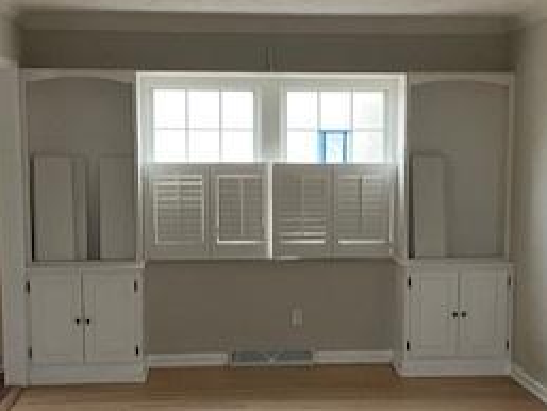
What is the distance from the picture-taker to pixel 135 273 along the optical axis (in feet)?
21.6

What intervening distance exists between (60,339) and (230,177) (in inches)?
63.9

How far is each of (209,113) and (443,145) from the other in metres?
1.71

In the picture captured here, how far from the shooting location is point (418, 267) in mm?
6684

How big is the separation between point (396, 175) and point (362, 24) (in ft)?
3.56

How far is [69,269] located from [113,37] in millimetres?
1630

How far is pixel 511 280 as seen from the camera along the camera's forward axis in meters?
6.72

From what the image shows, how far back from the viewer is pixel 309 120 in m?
6.99

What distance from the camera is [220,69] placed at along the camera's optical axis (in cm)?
681

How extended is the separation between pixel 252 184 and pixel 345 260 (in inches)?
36.2

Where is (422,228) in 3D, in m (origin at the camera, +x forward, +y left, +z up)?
(6.83, -1.07, -0.17)

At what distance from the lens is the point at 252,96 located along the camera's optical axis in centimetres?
695

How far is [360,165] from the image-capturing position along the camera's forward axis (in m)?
6.83

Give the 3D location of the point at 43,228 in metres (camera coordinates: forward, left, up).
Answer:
(6.58, 1.57, -0.17)

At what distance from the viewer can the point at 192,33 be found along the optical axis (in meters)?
6.79

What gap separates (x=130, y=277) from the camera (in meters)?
6.58

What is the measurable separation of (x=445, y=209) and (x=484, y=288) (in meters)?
0.64

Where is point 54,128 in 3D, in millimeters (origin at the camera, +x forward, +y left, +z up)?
(6766, 1522, 524)
